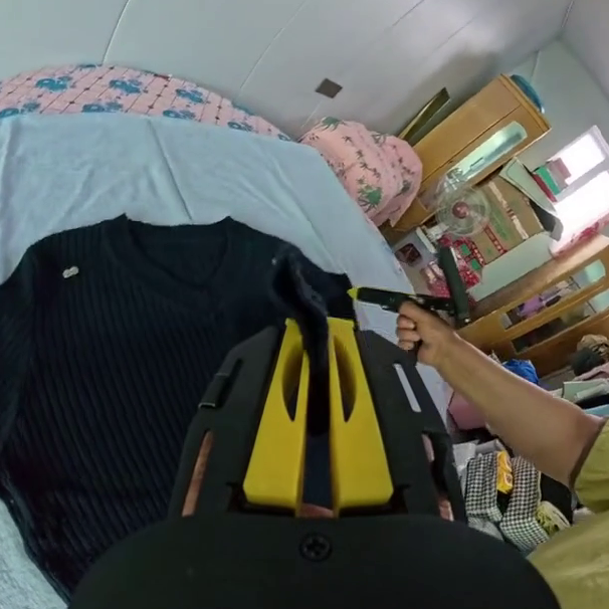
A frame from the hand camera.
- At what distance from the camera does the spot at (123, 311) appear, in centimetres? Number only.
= 28.9
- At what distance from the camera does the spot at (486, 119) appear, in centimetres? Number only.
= 194.9
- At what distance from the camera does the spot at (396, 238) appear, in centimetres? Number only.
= 243.1
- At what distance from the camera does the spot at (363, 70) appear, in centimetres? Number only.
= 121.5
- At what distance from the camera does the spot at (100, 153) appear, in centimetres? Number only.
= 37.5
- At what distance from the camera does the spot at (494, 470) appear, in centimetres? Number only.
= 98.3
